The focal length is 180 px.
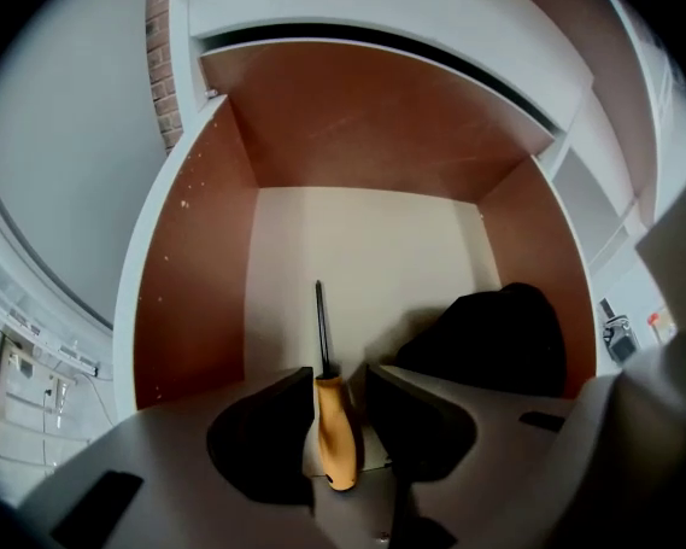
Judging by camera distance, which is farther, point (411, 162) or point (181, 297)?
point (411, 162)

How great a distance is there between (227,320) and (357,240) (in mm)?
122

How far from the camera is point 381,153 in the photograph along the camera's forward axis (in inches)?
5.59

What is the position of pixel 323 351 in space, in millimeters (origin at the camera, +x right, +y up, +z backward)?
(-15, -59, -130)

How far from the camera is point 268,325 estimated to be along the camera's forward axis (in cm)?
13.3

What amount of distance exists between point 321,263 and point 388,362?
0.327ft

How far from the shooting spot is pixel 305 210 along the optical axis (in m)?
0.166

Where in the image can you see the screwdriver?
(336,431)

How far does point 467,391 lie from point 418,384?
0.020m

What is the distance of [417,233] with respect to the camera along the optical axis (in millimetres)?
175

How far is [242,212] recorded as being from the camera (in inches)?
5.22

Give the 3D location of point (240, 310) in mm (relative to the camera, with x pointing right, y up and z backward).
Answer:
(-78, -27, -126)

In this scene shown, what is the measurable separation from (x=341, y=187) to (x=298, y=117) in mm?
83

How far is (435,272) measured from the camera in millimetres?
165

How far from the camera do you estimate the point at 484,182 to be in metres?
0.165

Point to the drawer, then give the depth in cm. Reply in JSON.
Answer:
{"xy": [192, 293], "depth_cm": 7.1}

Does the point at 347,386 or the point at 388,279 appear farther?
the point at 388,279

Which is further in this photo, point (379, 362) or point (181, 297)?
point (379, 362)

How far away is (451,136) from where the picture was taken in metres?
0.119
